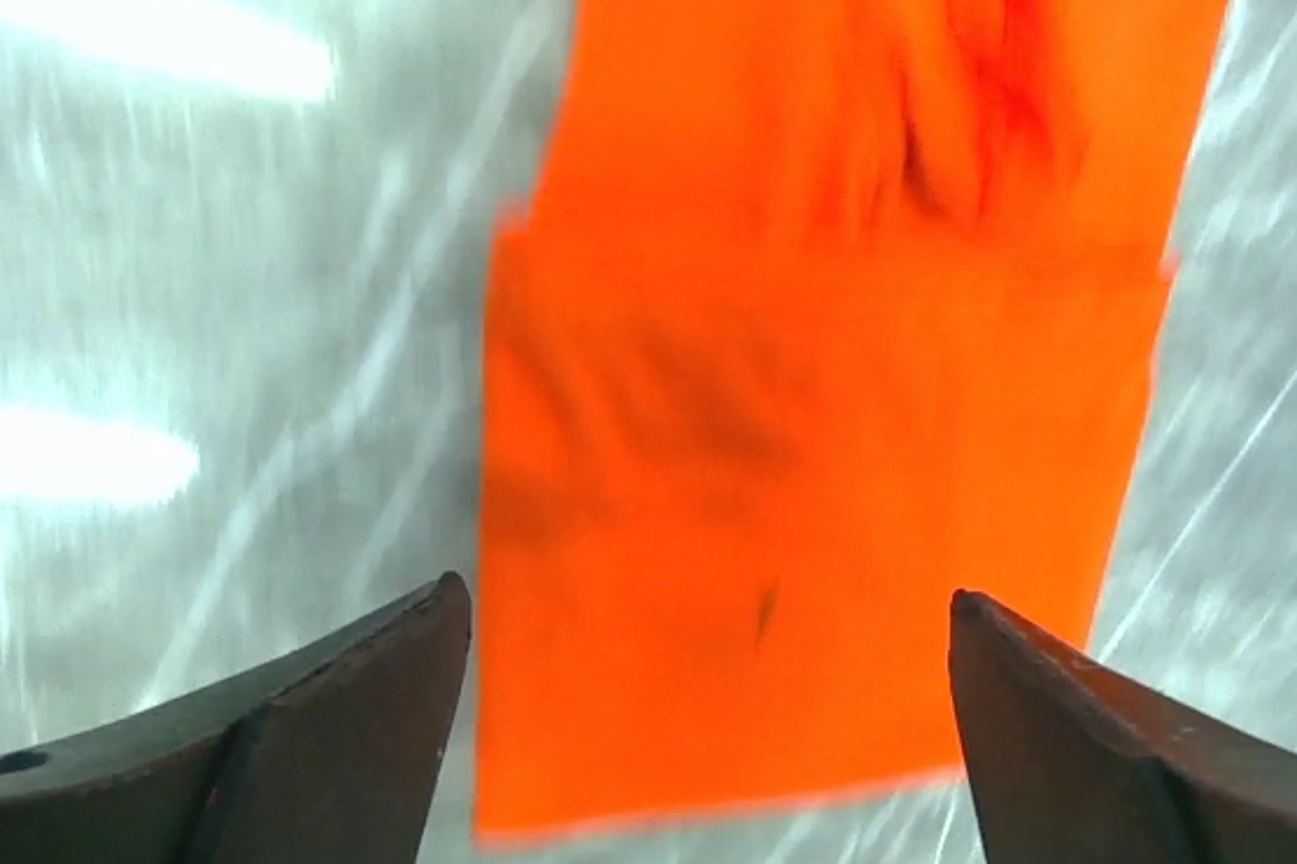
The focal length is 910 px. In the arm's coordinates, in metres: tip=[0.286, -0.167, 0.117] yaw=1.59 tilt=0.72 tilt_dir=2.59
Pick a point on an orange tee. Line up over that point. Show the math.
Orange tee: pixel (830, 280)
Spot straight below the gripper: (561, 470)
Gap right in the image ~ 0.074 m
Gap up in the image ~ 0.046 m
Image right, in the arm's axes = (cos(yaw), sin(yaw)) = (cos(1.59), sin(1.59)) = (-0.019, 1.000)
Image up, in the arm's axes = (-sin(yaw), cos(yaw)) = (-1.000, -0.019)
Move = gap right * image right + gap up * image up = 0.074 * (-0.019, 1.000) + 0.046 * (-1.000, -0.019) = (-0.047, 0.073) m
New position = tip + move = (0.286, -0.167) + (-0.047, 0.073) = (0.239, -0.094) m
Distance to move = sqrt((-0.047)**2 + 0.073**2) = 0.087 m
Lined up already (within 0.02 m)? 0.087 >= 0.02, so no
